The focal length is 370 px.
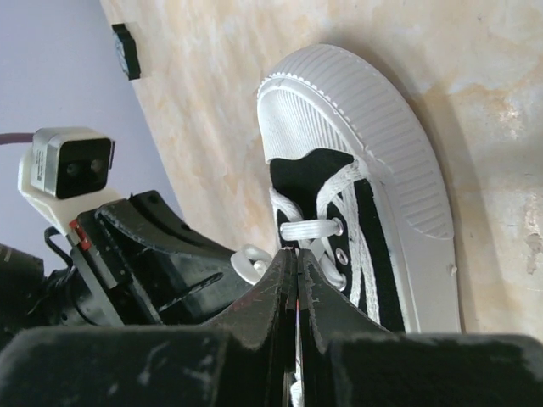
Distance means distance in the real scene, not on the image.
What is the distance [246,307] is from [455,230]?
11.6 cm

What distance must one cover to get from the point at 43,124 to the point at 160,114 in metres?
0.242

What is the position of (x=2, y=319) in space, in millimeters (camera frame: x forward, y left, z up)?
(255, 175, -76)

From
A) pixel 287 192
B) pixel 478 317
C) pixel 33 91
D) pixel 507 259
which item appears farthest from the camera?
pixel 33 91

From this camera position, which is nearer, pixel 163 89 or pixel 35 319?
pixel 35 319

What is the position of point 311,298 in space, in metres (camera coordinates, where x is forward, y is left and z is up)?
(0.092, -0.010, -0.024)

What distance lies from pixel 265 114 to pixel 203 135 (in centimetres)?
24.9

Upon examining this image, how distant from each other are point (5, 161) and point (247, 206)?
0.491 m

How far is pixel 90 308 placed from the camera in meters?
0.263

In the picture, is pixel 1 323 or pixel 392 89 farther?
pixel 1 323

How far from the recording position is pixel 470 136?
0.137 m

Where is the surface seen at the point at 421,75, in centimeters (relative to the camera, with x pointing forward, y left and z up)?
(14.7, -6.3, 5.4)

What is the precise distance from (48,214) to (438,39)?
0.802 feet

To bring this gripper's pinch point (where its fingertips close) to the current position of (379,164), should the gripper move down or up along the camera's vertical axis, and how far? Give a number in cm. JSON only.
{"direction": "up", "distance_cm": 3.7}

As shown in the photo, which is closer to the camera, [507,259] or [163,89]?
[507,259]

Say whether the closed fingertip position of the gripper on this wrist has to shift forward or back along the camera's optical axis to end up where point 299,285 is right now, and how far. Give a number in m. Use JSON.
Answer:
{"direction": "back", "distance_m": 0.045}

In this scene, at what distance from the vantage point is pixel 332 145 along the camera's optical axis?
15.4cm

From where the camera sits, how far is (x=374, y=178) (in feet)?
0.477

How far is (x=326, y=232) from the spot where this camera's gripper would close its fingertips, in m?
0.025

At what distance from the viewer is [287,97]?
0.169 metres

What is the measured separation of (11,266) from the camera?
26.4 centimetres

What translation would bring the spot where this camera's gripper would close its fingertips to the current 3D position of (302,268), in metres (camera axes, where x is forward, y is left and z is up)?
(-0.031, 0.000, 0.001)

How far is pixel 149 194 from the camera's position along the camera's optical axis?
0.275 metres

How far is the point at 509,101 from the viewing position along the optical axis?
0.119m

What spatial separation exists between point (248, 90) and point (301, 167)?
133 millimetres

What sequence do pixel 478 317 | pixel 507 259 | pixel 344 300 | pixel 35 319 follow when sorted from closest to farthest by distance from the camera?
1. pixel 344 300
2. pixel 507 259
3. pixel 478 317
4. pixel 35 319

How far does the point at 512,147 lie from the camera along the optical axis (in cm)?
12.4
